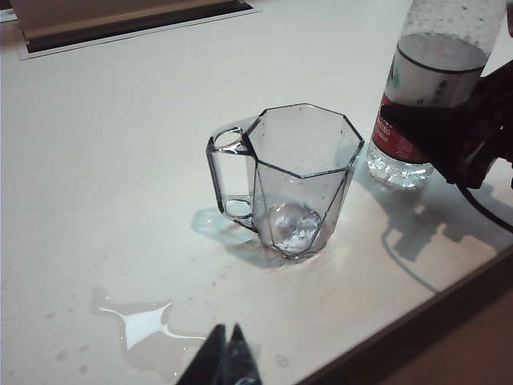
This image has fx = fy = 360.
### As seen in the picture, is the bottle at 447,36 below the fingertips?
No.

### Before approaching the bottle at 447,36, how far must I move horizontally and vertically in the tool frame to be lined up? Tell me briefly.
You'd move 13.6 centimeters to the right and 5.1 centimeters up.

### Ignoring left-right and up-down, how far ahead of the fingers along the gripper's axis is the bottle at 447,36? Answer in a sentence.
Only counting the approach direction, the bottle at 447,36 is forward of the fingertip plane by 21.4 centimeters.

